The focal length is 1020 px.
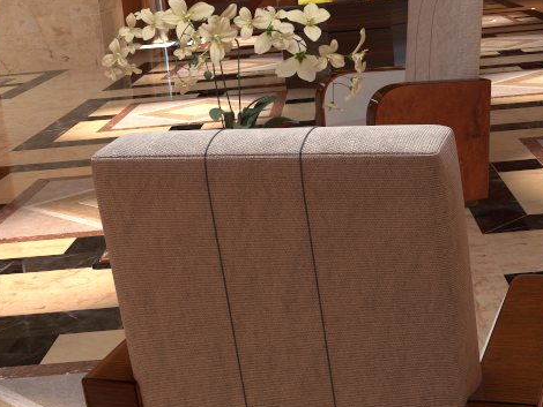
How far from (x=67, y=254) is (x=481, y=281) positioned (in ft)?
6.01

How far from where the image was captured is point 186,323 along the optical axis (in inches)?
62.5

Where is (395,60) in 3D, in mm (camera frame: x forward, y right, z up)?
(8347, 1025, 1180)

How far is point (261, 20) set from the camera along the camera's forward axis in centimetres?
293

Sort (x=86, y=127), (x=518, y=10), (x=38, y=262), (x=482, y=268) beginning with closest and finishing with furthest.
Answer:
(x=482, y=268) < (x=38, y=262) < (x=86, y=127) < (x=518, y=10)

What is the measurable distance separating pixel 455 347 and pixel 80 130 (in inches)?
254

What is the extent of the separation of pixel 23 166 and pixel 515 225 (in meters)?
3.44

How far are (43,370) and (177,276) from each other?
6.02ft

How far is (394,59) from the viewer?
8.33m

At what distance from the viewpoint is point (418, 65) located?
4.71 m

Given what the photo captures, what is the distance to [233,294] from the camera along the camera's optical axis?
1535 millimetres

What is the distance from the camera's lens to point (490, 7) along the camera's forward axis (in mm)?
15254

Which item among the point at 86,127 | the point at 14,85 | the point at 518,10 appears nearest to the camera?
the point at 86,127

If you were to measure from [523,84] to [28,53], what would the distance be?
6.70m

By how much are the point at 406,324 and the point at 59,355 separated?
2.12 metres

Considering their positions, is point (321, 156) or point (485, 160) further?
point (485, 160)

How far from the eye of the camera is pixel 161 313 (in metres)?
1.60

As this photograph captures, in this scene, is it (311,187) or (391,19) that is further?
(391,19)

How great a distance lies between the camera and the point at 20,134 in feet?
25.4

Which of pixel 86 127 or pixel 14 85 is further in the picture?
pixel 14 85

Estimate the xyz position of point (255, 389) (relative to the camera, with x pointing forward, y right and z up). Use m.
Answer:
(1.59, -0.02, -0.28)

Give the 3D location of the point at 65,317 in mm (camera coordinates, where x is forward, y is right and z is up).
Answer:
(3707, -720, -396)

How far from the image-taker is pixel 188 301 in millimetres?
1570
